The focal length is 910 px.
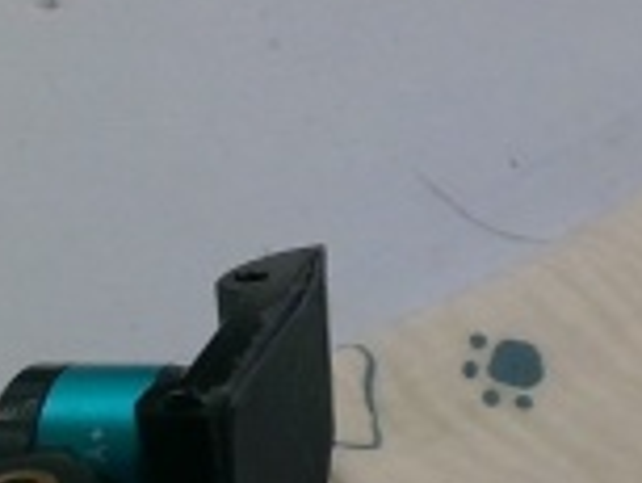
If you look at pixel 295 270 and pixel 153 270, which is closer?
pixel 295 270

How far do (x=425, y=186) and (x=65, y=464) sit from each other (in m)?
0.15

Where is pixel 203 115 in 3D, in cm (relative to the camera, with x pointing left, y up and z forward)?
(2.7, 3.0, 22.8)

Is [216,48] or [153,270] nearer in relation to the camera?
[153,270]

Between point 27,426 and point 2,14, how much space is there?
192mm

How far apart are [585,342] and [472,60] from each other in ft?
0.35

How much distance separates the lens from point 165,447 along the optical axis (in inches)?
2.88

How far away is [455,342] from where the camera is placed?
0.17m

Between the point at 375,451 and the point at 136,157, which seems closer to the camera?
the point at 375,451

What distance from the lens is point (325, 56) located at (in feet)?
0.81

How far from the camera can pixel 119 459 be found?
78 millimetres

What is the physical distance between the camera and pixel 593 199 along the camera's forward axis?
21.5 cm

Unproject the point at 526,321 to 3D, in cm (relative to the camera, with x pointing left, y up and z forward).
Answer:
(-3.9, -1.5, 16.8)

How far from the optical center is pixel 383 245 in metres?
0.20

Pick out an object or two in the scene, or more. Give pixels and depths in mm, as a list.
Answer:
- cloth [581, 447]: 147 mm

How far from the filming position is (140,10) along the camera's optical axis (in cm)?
25.3

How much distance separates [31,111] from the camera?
0.23 metres

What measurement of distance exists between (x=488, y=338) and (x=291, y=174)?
71 millimetres
